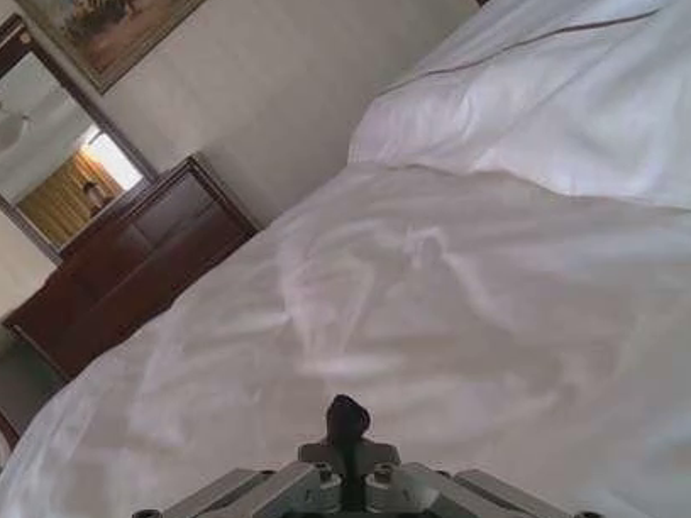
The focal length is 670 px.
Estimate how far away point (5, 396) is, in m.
2.93
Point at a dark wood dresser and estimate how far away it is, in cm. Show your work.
Location: (126, 268)
Edge pixels: (33, 346), (221, 188)
Apparent size = sqrt((221 - 33)^2 + (346 - 188)^2) = 246 px
True size: about 115.1 cm
Distance from the camera = focal length * true size / apparent size = 670 * 115.1 / 246 = 313.5 cm
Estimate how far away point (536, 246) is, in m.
0.51
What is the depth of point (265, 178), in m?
3.44
